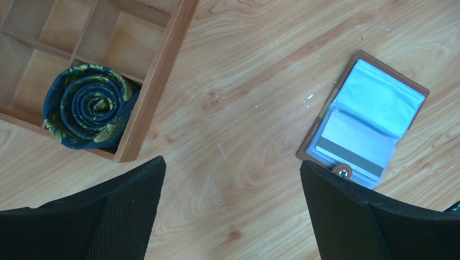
Distance from the fingertips to the card holder located at (366, 117): 215 millimeters.
